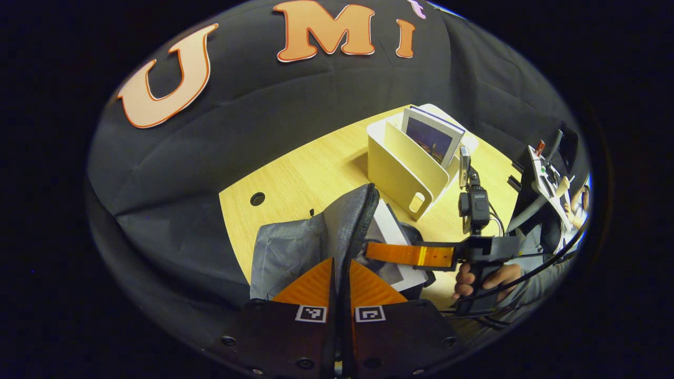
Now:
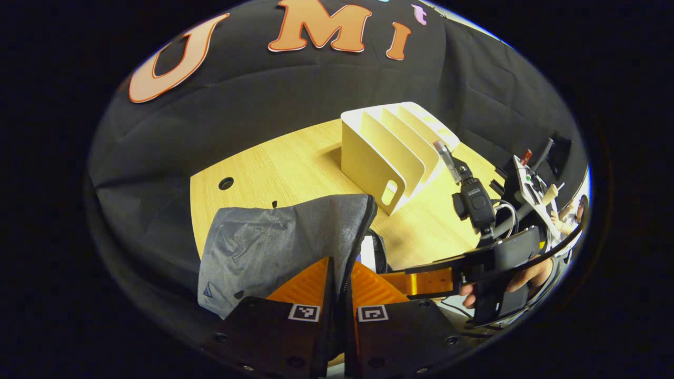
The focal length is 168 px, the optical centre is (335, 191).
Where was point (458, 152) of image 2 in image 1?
[478, 151]
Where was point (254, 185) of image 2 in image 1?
[286, 198]
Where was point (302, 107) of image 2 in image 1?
[321, 115]
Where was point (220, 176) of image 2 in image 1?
[250, 191]
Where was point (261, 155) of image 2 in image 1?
[288, 167]
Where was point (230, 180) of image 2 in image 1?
[261, 195]
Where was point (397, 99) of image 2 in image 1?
[412, 98]
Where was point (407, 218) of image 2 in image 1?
[432, 222]
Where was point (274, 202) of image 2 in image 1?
[308, 215]
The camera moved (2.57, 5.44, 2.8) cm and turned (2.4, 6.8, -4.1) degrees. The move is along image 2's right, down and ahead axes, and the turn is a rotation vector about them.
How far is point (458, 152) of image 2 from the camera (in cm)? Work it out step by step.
In image 1: (478, 151)
Lens distortion: too large to triangulate
Depth ≈ 60.6 cm
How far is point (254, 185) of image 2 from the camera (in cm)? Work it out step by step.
In image 1: (286, 198)
Lens distortion: too large to triangulate
Depth ≈ 45.8 cm
